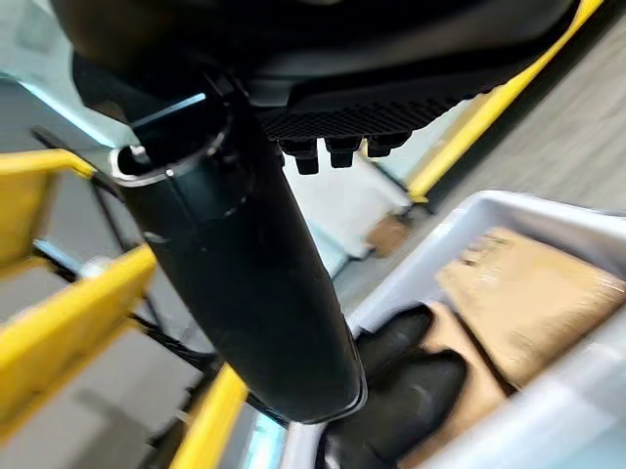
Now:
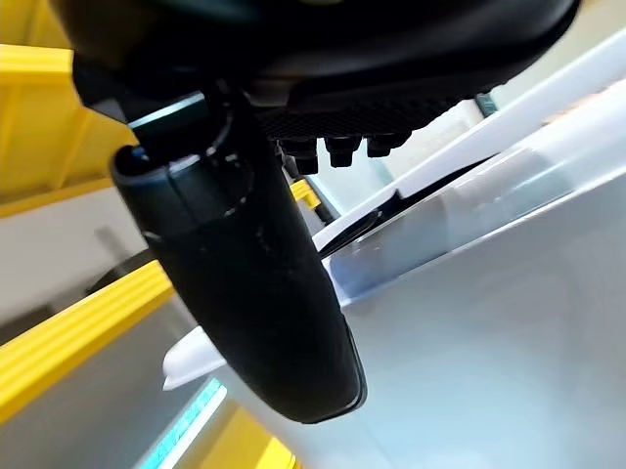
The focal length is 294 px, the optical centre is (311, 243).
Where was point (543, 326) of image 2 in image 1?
out of view
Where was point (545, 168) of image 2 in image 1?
out of view
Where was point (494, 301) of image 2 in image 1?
out of view
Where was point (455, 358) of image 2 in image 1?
out of view
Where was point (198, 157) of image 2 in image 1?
on the gripper
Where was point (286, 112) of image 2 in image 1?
on the gripper
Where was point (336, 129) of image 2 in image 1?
on the gripper
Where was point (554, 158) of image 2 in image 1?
out of view
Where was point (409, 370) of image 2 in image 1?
out of view
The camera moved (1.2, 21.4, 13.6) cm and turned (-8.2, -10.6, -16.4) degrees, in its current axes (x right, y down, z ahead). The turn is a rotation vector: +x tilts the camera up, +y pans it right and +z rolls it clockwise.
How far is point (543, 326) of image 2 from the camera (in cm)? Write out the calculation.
Same point in image 1: out of view, so can't triangulate
Depth ≈ 10.0 cm
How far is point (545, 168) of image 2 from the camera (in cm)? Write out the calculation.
Same point in image 1: out of view, so can't triangulate
Depth ≈ 8.3 cm
